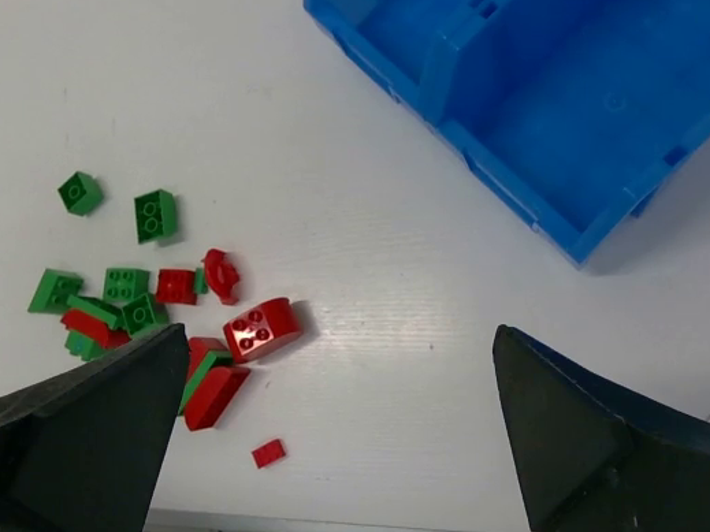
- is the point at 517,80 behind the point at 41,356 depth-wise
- No.
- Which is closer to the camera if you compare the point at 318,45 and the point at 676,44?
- The point at 676,44.
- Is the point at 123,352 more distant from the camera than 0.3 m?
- No.
